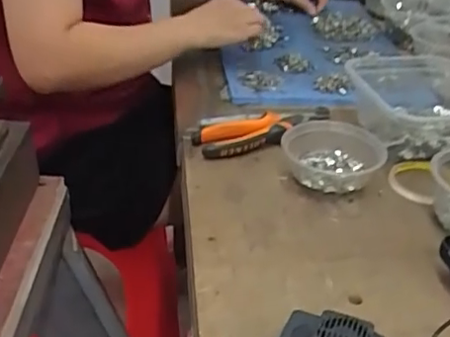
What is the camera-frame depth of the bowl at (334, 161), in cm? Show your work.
Edges: (284, 156), (387, 156)
Physical size across the line of sight ≈ 11.6 cm
Size in pixels = 387 − 284 = 103 px
Focal length ≈ 590 px
Depth = focal length × physical size / size in pixels = 590 × 11.6 / 103 = 66.4 cm
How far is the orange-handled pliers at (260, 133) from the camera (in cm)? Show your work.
Edges: (192, 143), (330, 116)
Physical size across the line of sight ≈ 17.5 cm
Size in pixels = √((330 − 192)² + (143 − 116)²) = 141 px
Depth = focal length × physical size / size in pixels = 590 × 17.5 / 141 = 73.2 cm
